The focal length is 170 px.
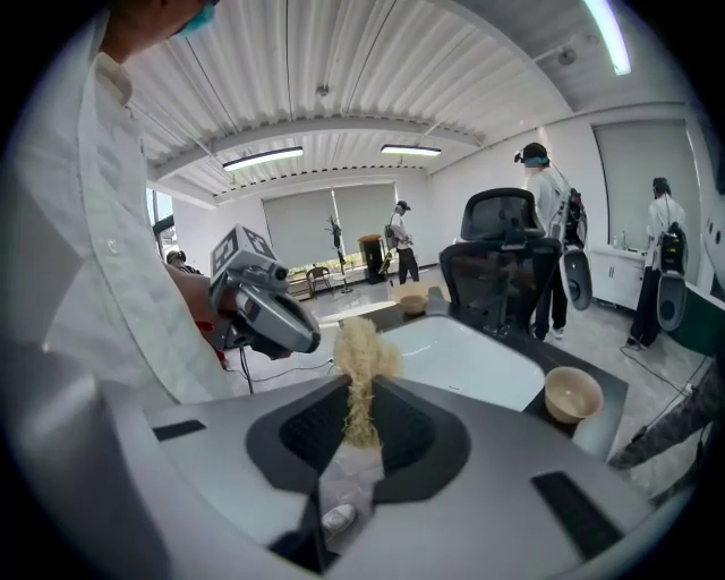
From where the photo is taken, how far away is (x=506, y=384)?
0.882ft

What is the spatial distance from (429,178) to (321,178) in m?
2.978

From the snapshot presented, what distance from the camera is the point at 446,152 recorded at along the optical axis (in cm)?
296.8

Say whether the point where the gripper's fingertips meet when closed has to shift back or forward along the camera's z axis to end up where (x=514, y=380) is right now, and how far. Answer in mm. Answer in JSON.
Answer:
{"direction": "forward", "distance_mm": 165}

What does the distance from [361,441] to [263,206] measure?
4.529 metres

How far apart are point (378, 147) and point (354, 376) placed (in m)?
3.979

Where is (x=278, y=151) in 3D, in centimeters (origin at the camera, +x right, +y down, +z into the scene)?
(-121.9, -193.7, 182.8)

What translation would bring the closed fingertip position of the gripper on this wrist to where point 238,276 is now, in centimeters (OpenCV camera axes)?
(-13.3, -6.8, 5.5)

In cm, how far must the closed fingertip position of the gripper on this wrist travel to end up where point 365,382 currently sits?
1.0

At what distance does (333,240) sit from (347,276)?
36.84 inches

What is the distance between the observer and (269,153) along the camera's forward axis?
179.8 centimetres

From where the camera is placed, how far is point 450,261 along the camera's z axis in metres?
0.625

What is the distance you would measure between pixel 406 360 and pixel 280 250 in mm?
4087

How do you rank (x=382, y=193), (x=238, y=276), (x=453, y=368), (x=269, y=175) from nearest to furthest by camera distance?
1. (x=238, y=276)
2. (x=453, y=368)
3. (x=269, y=175)
4. (x=382, y=193)

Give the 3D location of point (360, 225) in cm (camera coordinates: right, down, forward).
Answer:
(-13.1, -163.6, 416.4)

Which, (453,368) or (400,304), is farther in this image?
(400,304)

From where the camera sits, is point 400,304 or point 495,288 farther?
point 400,304

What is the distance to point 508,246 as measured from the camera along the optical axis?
48.2 cm

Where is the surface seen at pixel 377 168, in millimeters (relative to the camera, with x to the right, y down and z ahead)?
(302, -3140, 3833)

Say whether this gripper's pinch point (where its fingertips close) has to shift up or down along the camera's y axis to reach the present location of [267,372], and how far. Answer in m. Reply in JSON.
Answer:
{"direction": "down", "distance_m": 0.815}

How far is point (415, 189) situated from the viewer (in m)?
4.229

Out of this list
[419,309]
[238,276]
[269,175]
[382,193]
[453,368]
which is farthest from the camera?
[382,193]

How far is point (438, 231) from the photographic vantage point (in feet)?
14.618

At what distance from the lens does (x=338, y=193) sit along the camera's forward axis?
383.3cm

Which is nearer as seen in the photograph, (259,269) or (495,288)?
(259,269)

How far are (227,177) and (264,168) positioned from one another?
0.763m

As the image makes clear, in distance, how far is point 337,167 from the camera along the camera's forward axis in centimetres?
343.1
